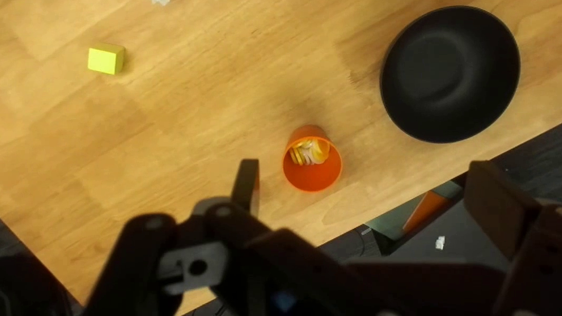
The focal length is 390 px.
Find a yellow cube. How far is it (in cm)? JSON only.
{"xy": [107, 53], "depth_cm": 50.0}
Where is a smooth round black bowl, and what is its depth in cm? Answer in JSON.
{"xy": [449, 74], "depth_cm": 54.1}
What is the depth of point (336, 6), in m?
0.512
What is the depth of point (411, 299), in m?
0.083
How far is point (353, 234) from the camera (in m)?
1.591
